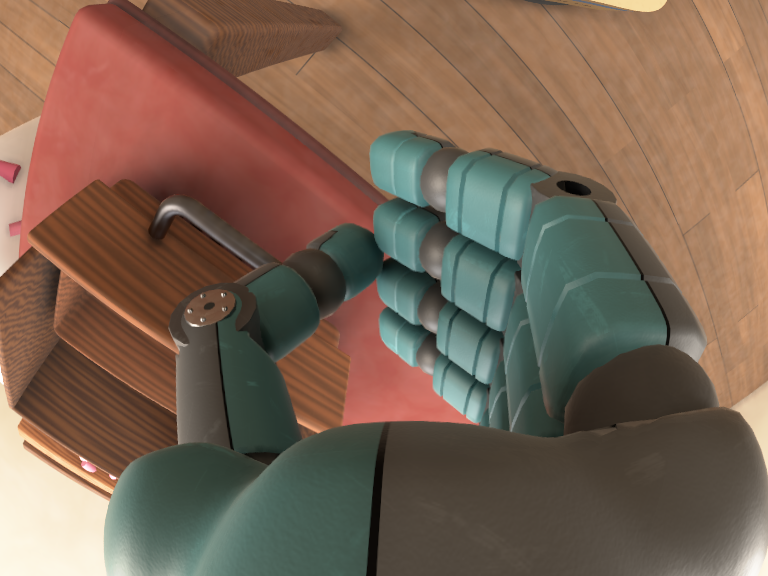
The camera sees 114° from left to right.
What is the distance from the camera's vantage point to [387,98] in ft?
2.887

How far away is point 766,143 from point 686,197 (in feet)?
1.399

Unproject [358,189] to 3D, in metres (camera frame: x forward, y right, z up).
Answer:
(0.297, -0.020, 0.078)

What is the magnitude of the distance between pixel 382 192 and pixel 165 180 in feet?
2.708

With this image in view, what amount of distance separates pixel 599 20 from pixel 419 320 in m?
1.015

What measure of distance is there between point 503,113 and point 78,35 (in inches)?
36.31

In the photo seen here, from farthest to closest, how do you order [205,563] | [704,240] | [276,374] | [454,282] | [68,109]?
[704,240] → [68,109] → [454,282] → [276,374] → [205,563]

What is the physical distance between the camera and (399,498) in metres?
0.027

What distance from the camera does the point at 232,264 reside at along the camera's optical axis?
256mm

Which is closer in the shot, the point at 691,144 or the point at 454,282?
the point at 454,282

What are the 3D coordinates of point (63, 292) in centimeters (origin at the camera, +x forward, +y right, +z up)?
(22.5, -24.8, -0.3)

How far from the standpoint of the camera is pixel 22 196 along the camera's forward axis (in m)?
0.467

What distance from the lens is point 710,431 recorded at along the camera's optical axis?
0.099 feet

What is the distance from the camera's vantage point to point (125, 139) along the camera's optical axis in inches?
9.12

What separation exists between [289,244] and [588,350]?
260mm

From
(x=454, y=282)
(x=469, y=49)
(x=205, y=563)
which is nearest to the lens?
(x=205, y=563)

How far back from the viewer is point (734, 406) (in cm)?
172.6

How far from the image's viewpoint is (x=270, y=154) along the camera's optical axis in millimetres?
244

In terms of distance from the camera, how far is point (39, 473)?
3.411 ft

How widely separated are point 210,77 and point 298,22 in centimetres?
29.3

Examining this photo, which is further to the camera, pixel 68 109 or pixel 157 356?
pixel 157 356

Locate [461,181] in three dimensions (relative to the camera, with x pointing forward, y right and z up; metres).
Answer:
(0.106, 0.022, 0.031)

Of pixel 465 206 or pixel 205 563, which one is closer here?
pixel 205 563
